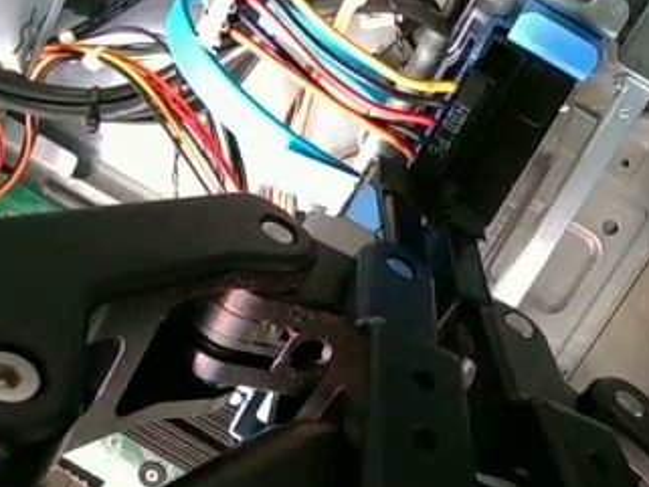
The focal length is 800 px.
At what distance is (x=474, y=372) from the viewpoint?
121 mm

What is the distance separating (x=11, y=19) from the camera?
0.27 meters

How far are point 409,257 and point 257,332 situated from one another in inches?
1.14

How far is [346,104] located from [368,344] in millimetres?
74

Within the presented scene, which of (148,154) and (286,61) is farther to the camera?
(148,154)

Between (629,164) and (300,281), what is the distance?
22.5 centimetres

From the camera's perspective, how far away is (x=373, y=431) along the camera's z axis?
0.08 m

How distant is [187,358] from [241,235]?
0.060 ft

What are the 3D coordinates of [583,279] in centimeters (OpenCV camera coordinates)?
(10.2, 1.4, 31.0)

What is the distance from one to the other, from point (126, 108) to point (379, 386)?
0.21m

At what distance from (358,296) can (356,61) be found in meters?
0.06

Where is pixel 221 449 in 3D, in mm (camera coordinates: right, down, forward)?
(-42, 85, 327)

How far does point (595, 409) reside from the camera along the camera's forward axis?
0.12 meters

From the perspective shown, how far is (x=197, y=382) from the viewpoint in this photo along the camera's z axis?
109 millimetres

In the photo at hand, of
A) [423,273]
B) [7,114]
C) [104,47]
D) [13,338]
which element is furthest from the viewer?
[7,114]

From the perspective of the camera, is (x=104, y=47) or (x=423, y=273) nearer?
(x=423, y=273)

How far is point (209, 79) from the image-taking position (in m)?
0.16

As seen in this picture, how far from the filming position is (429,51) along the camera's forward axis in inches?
10.28

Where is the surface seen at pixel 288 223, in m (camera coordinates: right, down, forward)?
(-0.005, -0.003, 0.117)

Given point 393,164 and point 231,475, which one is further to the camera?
point 393,164

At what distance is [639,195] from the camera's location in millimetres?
301

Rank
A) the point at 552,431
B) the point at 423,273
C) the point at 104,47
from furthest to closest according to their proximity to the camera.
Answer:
1. the point at 104,47
2. the point at 423,273
3. the point at 552,431

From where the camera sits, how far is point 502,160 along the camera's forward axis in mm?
159
